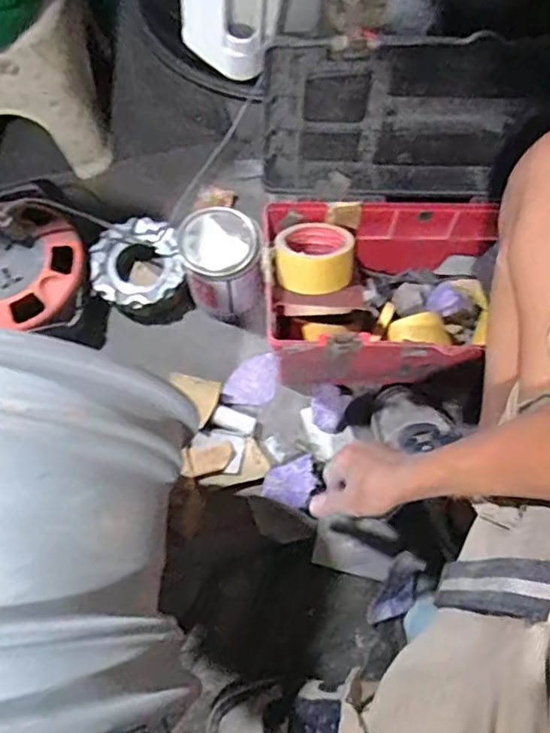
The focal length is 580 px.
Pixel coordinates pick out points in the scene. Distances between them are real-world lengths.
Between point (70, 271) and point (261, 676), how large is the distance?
1.797 ft

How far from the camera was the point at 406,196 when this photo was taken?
27.84 inches

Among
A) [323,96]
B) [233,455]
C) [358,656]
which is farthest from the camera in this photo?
[233,455]

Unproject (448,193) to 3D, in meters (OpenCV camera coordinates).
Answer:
(0.216, -0.216, 0.719)

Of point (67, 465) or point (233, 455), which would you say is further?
point (233, 455)

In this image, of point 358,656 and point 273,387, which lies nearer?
point 358,656

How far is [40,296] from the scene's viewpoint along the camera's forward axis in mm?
726

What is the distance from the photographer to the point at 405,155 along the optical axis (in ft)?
2.233

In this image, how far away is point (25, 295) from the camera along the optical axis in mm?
728

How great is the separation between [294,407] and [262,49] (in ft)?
1.394

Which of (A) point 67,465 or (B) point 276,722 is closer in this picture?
(A) point 67,465

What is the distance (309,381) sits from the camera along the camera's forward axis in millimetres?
771

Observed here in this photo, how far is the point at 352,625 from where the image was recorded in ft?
2.220

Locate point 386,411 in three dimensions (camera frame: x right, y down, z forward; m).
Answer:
(0.144, 0.058, 0.746)

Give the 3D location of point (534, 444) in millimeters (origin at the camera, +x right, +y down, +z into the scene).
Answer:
(194, 58, 433)

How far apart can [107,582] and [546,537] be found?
1.084 feet

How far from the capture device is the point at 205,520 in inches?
27.40

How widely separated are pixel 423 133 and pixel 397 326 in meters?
0.227

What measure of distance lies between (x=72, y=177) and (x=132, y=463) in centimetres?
59.4

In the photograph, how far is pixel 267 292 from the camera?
675 millimetres

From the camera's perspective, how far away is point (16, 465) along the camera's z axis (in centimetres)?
36.8

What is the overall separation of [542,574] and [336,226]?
47.0 centimetres

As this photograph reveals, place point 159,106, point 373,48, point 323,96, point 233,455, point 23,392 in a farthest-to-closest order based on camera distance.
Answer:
point 159,106
point 233,455
point 323,96
point 373,48
point 23,392
